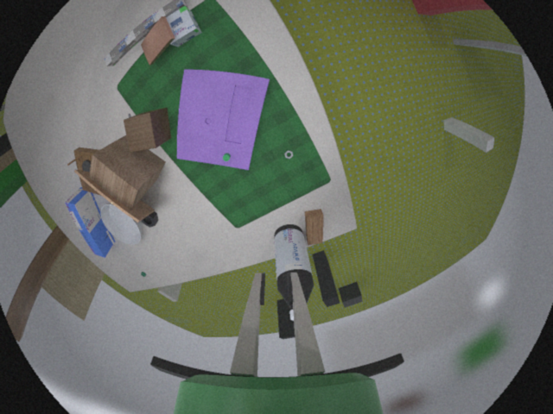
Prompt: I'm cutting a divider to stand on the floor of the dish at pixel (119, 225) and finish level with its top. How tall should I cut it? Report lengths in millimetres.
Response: Around 26 millimetres.

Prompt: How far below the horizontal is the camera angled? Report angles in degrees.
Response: Around 53°.

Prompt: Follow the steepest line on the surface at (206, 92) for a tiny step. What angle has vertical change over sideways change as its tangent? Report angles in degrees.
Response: Around 0°.

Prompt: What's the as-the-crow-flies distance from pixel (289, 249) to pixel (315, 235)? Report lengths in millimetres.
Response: Around 84 millimetres.

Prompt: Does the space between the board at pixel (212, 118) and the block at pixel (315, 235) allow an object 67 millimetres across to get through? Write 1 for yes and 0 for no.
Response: 1

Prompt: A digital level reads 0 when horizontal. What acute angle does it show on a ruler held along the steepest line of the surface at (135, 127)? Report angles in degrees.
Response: Around 0°.

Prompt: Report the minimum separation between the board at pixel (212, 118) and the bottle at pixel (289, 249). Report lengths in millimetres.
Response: Around 152 millimetres.

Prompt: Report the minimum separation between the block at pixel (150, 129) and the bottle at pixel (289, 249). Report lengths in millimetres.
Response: Around 283 millimetres.

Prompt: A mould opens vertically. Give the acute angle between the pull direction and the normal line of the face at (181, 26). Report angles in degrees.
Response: Around 0°.

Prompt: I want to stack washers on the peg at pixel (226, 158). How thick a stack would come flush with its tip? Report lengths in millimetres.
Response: Around 9 millimetres.

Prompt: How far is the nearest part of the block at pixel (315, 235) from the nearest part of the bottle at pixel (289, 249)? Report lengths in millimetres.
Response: Around 7 millimetres.

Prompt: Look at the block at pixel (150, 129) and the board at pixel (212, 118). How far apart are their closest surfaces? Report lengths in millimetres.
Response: Around 17 millimetres.

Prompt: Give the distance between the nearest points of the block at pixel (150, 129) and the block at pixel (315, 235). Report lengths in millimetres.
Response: Around 294 millimetres.

